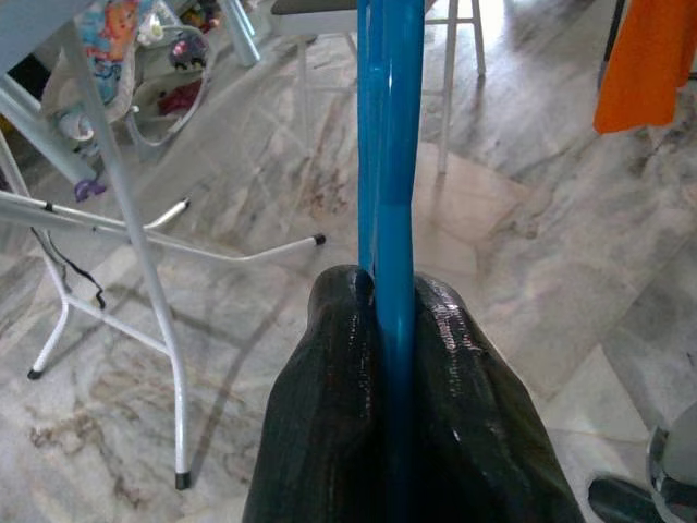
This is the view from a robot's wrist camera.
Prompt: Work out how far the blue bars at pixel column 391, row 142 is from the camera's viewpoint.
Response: Approximately 0.070m

